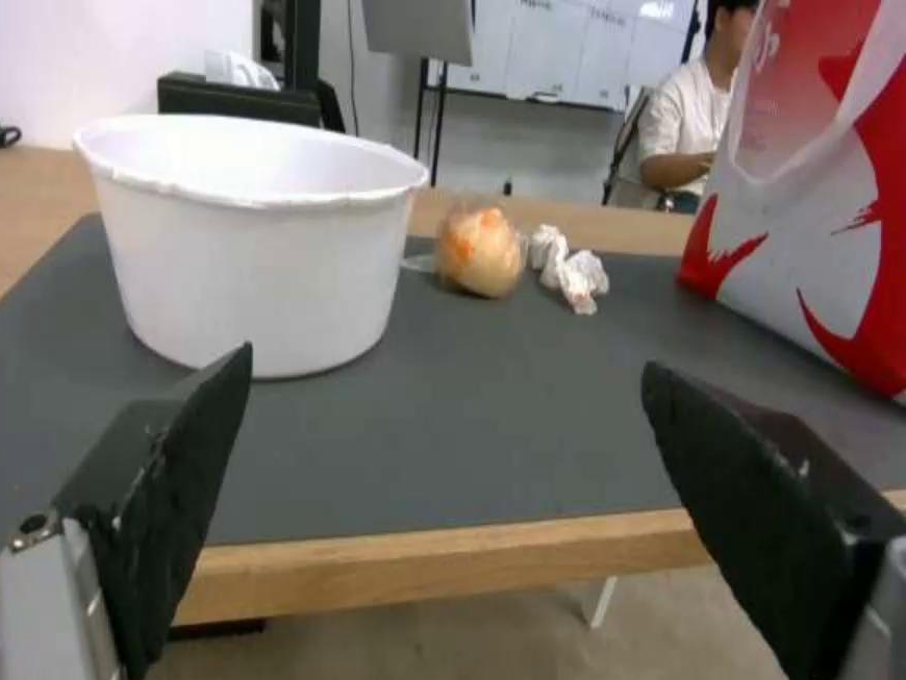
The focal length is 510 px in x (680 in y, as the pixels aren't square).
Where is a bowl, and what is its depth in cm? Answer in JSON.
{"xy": [255, 240], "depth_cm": 28.2}
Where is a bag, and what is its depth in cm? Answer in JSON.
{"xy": [824, 177], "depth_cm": 41.7}
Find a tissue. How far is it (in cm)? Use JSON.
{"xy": [568, 269], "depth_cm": 50.7}
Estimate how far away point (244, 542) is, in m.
0.232
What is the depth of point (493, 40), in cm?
268.2
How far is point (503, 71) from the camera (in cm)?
273.6
